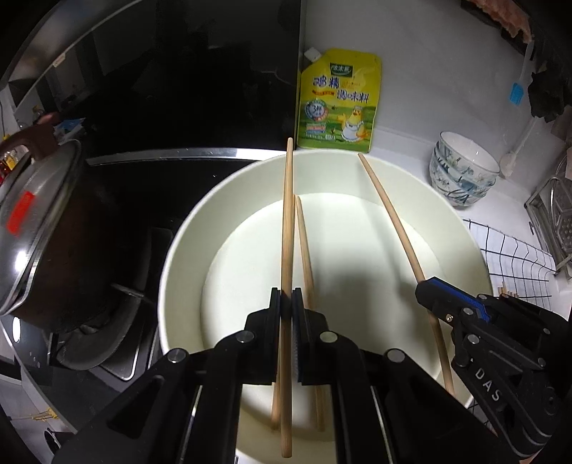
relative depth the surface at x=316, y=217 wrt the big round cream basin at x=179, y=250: 8.3 centimeters.
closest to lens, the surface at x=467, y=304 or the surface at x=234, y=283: The surface at x=467, y=304.
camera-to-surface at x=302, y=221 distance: 23.2 centimeters.
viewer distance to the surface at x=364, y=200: 25.2 centimeters.
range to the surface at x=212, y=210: 18.6 centimeters.
